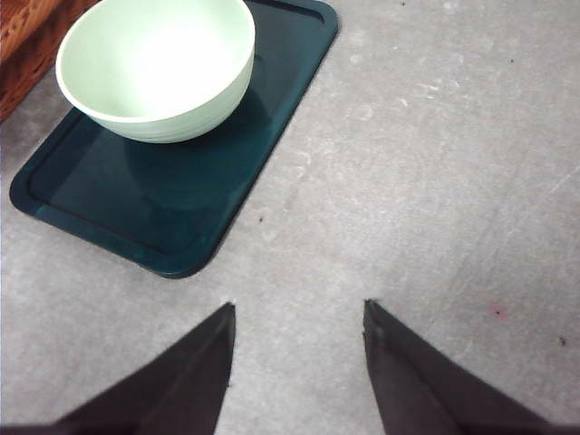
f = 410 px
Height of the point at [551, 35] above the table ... 0.000 meters.
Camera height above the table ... 0.251 meters.
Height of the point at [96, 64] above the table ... 0.043 meters.
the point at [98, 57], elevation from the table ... 0.045 meters.
